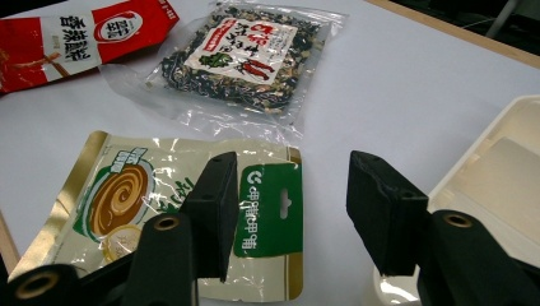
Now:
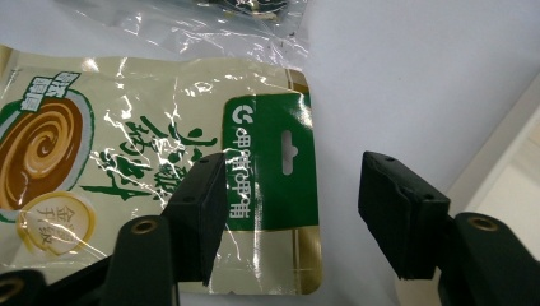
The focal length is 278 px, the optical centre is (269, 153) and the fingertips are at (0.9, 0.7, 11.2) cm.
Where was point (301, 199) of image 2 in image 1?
[291, 235]
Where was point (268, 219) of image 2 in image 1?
[268, 249]
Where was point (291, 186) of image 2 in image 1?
[285, 227]
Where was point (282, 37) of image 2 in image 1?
[284, 125]
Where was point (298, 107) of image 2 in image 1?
[293, 173]
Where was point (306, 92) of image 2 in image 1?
[299, 162]
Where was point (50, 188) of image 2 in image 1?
[125, 222]
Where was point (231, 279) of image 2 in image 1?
[240, 291]
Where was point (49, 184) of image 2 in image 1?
[124, 219]
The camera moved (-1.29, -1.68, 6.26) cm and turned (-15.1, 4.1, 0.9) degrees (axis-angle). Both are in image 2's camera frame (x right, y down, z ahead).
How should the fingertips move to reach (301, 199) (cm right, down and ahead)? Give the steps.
In image 1: (291, 235)
Lens distortion: small
Without the rotation = (291, 235) rotated by (15.1, -4.1, -0.9) degrees = (271, 159)
Shift in y = 159 - 199 = -40 px
Pixels from centre = 159 - 153 = 6 px
Depth = (focal length · move down - pixels from centre · move ahead) / shift = (278 · (-1.68) - 6 · 6.26) / (-40) = (-467.04 - 37.56) / (-40) = -504.6 / (-40) = 12.6 cm
Right of the camera = (x - centre x) · depth / focal length = (301 - 269) · 12.6 / 278 = 1.5 cm
Down from the camera = (y - centre y) · depth / focal length = (199 - 153) · 12.6 / 278 = 2.1 cm
Offset = (right, down, depth) - fingertips = (1.5, 2.1, 12.6) - (0.9, 0.7, 11.2) = (0.6, 1.4, 1.4) cm
Would the fingertips close on that exact spot? maybe
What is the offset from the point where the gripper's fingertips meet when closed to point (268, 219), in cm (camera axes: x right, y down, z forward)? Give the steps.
In image 1: (268, 249)
Lens distortion: small
Without the rotation = (268, 249) rotated by (15.1, -4.1, -0.9) degrees = (249, 172)
Shift in y = 172 - 219 = -47 px
Pixels from centre = 172 - 153 = 19 px
Depth = (focal length · move down - pixels from centre · move ahead) / shift = (278 · (-1.68) - 19 · 6.26) / (-47) = (-467.04 - 118.94) / (-47) = -585.98 / (-47) = 12.5 cm
Right of the camera = (x - centre x) · depth / focal length = (268 - 269) · 12.5 / 278 = 0.0 cm
Down from the camera = (y - centre y) · depth / focal length = (219 - 153) · 12.5 / 278 = 3.0 cm
Offset = (right, down, depth) - fingertips = (0.0, 3.0, 12.5) - (0.9, 0.7, 11.2) = (-0.9, 2.3, 1.3) cm
Would the fingertips close on that exact spot? no
